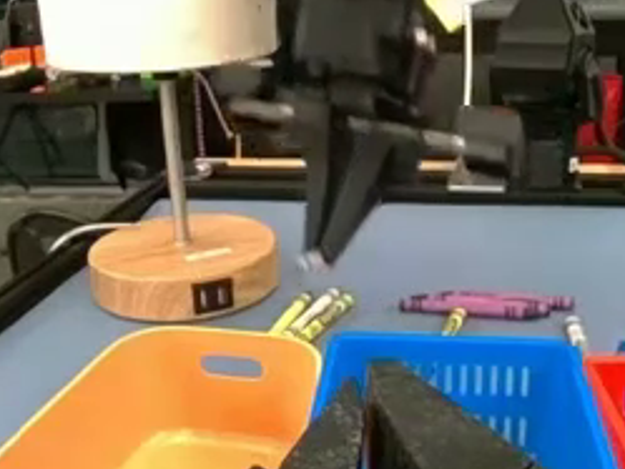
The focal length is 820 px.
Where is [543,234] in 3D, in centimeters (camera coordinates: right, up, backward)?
(18.5, -0.1, -66.7)

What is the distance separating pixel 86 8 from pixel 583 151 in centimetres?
52.3

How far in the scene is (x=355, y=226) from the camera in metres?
0.46

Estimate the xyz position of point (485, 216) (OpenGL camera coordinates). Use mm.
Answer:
(148, 15, -711)

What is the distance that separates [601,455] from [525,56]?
444 millimetres

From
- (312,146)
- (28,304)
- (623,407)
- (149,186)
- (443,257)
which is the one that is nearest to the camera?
(623,407)

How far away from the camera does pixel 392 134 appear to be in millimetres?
447

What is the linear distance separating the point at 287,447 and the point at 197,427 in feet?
0.16

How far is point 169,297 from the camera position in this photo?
53.8 cm

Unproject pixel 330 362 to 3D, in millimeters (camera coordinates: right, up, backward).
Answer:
(7, -58, -370)

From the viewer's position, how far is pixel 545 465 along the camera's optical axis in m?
0.36

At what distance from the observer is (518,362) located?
1.251ft

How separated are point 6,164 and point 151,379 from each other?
355.8 centimetres

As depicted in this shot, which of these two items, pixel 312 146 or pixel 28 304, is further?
pixel 28 304

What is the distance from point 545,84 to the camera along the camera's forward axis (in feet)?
2.22

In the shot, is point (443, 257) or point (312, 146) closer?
point (312, 146)

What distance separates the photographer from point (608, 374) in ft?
1.19

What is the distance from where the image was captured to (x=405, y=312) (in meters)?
0.55

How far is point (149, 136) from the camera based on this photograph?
2583 mm

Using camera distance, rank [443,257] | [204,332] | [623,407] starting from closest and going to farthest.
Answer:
[623,407]
[204,332]
[443,257]

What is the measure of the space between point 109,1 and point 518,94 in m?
0.36

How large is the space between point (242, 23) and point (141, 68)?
69 millimetres

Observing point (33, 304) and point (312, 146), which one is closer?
point (312, 146)
